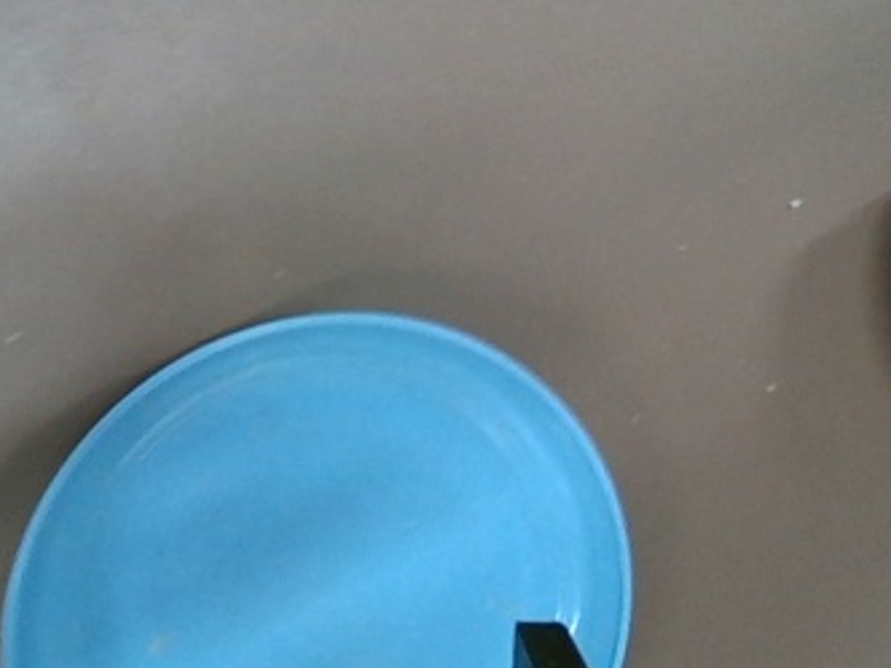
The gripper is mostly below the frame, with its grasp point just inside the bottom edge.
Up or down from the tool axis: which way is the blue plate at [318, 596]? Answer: down
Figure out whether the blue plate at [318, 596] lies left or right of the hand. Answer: right
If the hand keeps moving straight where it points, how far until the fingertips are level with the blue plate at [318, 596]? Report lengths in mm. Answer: 168
